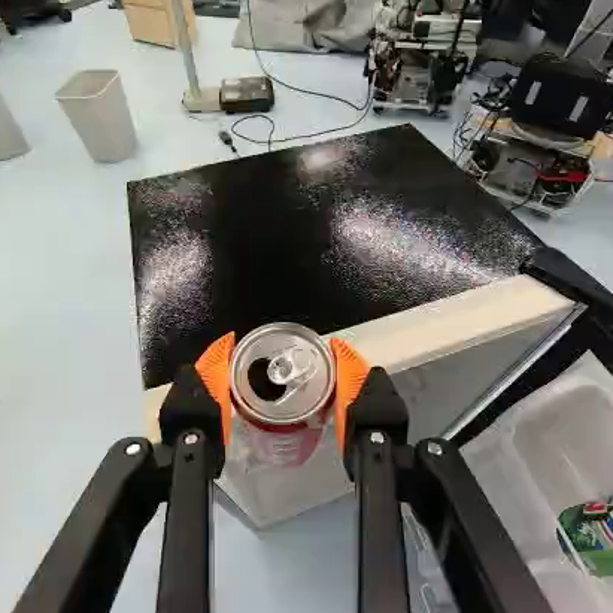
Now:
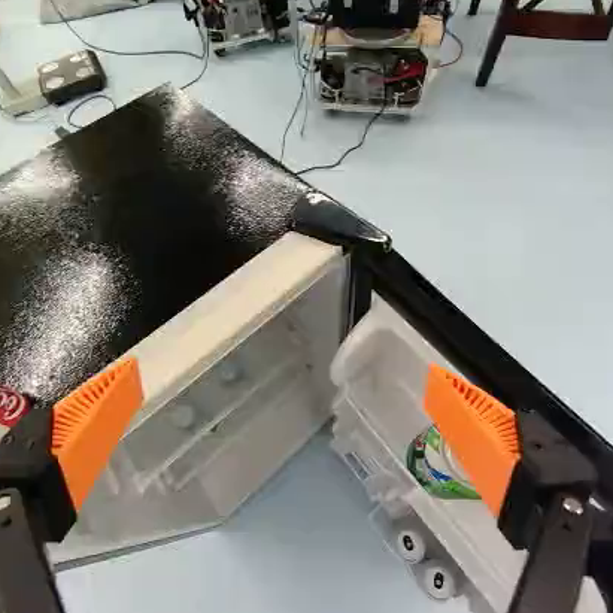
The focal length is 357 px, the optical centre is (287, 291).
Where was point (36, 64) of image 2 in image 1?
[221, 76]
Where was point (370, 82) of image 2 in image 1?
[521, 174]
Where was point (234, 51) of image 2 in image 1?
[391, 112]
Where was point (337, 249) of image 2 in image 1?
[570, 302]
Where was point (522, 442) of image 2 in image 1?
moved
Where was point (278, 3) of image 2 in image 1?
[443, 83]
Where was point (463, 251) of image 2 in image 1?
hidden
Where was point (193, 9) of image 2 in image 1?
[372, 69]
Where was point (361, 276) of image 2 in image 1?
[574, 334]
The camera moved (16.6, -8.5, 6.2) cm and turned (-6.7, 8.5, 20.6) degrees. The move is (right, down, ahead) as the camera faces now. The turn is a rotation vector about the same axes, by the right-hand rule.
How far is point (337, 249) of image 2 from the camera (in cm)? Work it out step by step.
Same point in image 1: (570, 302)
Lens distortion: small
Corrected for the turn = (570, 302) rotated by (6.7, -8.5, -20.6) degrees = (478, 178)
Disparity in x = 478 - 337 = 141 px
Pixels from centre = 478 - 287 = 191 px
Depth = (focal length * move right - pixels from centre * move ahead) / disparity = (357 * 16.6 - 191 * 6.2) / 141 = (5926.2 - 1184.2) / 141 = 4742 / 141 = 33.6 cm
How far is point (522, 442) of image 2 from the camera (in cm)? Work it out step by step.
Same point in image 1: it moved, so can't triangulate
Depth by eye ≈ 12.2 cm
